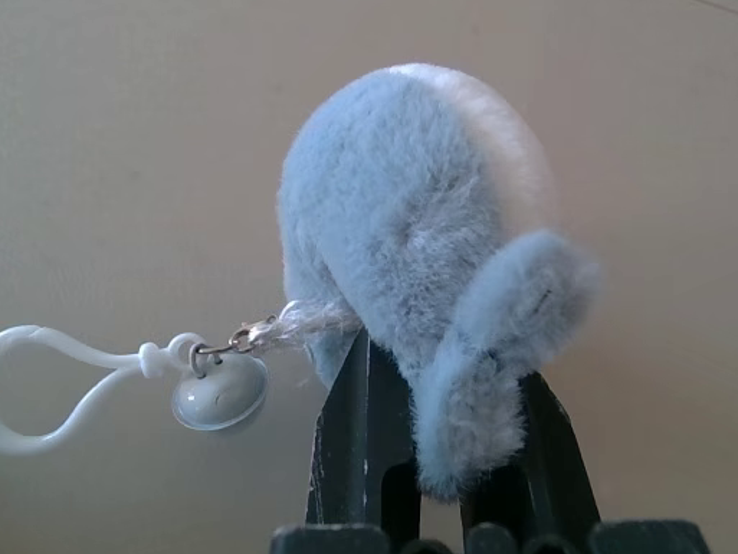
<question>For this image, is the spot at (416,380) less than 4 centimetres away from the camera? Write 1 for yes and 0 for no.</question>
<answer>0</answer>
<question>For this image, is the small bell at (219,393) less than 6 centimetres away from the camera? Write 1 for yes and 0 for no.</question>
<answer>0</answer>
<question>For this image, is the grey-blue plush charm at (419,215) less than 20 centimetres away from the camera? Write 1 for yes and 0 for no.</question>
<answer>1</answer>
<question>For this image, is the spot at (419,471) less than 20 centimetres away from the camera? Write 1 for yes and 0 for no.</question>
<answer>1</answer>
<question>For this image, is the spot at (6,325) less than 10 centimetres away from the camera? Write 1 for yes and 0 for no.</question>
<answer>0</answer>
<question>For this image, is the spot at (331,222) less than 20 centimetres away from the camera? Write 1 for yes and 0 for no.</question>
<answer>1</answer>
